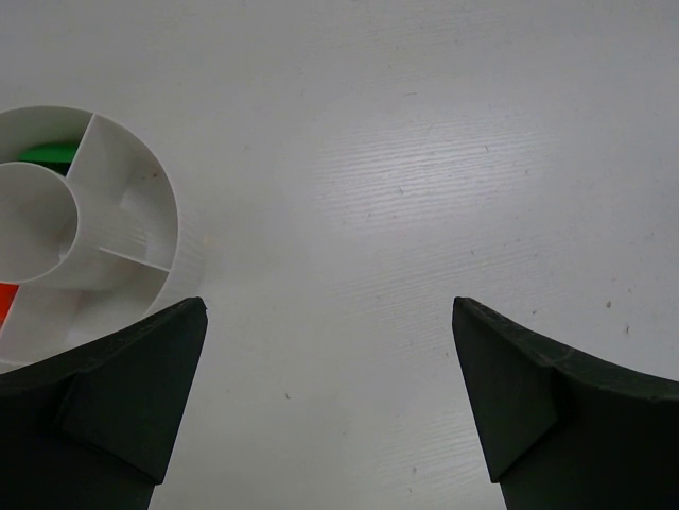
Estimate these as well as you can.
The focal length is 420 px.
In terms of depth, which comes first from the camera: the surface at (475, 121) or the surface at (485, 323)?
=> surface at (485, 323)
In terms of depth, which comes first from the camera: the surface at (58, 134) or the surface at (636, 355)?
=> surface at (58, 134)
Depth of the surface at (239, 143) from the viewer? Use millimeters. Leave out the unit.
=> 342
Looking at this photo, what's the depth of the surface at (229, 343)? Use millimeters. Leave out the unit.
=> 324
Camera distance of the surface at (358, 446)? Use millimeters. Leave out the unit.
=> 326
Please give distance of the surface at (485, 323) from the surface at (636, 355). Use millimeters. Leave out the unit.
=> 332
